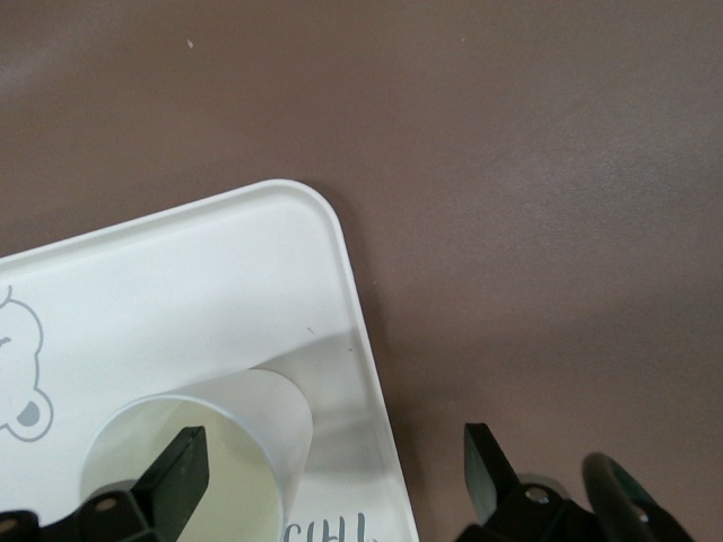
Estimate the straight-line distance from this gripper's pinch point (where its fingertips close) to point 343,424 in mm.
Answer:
67

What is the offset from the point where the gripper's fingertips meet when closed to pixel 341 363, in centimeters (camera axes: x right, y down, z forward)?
(-0.1, -1.3, 6.4)

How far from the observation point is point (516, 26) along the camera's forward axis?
0.710 feet

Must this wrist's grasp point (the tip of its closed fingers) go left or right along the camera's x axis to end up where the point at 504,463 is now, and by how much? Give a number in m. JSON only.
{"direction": "right", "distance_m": 0.050}

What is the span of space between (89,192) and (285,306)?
13.1 centimetres

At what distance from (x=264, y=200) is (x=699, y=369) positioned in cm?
23.1

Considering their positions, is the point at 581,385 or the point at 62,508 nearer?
the point at 581,385

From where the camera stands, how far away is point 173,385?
0.240 metres

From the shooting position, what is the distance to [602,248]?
0.213 m

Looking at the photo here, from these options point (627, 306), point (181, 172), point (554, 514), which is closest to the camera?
point (554, 514)

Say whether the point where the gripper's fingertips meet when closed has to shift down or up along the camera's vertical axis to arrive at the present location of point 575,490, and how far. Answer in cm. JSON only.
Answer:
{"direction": "down", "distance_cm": 4.9}

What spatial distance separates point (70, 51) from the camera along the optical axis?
9.66 inches

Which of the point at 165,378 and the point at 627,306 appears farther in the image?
the point at 165,378

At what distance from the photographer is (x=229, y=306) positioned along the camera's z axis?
0.235 meters

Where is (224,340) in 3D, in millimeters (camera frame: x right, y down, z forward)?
(-76, 37, 236)

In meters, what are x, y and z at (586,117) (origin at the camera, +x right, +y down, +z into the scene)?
(0.109, -0.076, 0.213)

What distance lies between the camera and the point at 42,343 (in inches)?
9.84

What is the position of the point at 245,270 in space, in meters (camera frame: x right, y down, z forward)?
(-0.063, -0.001, 0.233)

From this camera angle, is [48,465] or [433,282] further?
[48,465]

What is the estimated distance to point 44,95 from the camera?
0.813 feet

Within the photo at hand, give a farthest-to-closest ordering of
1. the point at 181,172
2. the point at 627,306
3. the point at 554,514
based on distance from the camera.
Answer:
1. the point at 181,172
2. the point at 627,306
3. the point at 554,514

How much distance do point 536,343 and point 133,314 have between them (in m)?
0.216

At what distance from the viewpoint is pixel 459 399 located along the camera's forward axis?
22.3 centimetres

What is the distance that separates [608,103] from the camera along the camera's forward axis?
0.212m

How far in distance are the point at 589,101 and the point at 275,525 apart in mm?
243

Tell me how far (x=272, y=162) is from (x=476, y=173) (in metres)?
0.106
